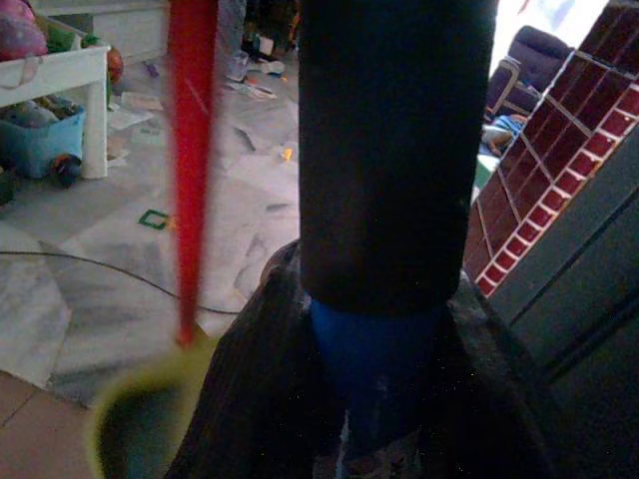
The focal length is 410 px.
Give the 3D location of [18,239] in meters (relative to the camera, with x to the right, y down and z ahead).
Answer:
(-0.748, 0.009, 1.014)

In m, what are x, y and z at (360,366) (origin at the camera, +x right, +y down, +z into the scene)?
(0.006, 0.020, 0.062)

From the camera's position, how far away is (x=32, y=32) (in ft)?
2.835

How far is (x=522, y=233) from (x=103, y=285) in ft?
3.086

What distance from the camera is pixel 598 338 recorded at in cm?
38.6

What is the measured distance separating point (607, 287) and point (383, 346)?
15.69 inches

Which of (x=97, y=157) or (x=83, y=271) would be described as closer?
(x=83, y=271)

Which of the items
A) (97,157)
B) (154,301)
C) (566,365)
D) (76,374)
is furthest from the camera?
(97,157)

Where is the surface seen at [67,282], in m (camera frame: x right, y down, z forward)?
(-0.596, 0.113, 0.965)

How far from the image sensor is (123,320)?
36.87 inches

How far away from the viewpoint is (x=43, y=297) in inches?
36.11

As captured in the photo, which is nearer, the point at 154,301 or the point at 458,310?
the point at 458,310

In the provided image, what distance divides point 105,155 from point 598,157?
1300mm

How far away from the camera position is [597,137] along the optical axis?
1.139ft

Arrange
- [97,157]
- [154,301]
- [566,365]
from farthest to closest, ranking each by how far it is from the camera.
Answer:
[97,157], [154,301], [566,365]

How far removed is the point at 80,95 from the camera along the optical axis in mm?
1135

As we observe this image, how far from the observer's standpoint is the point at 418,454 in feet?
0.226

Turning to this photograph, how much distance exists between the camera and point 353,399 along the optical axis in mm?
65

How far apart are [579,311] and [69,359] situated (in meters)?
0.903

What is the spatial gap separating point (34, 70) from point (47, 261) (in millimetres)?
439

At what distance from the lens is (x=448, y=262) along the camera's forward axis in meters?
0.061

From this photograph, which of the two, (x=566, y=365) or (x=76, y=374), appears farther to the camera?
(x=76, y=374)

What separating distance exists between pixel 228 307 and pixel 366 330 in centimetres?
104.6
